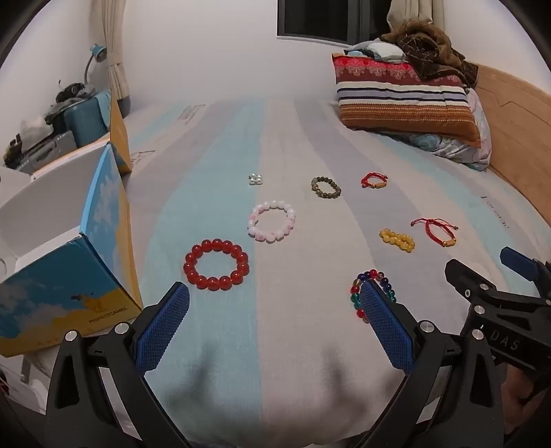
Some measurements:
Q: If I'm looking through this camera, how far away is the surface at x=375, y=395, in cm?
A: Its depth is about 12.6 centimetres.
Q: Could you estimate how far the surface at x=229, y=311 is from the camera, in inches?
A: 7.7 inches.
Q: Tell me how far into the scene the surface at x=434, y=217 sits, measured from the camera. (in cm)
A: Its depth is about 31.9 centimetres.
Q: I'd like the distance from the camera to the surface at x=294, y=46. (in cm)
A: 88.9 centimetres.
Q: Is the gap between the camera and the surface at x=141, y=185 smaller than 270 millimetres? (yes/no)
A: no
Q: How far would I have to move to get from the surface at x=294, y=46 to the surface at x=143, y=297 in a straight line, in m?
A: Close to 1.342 metres.
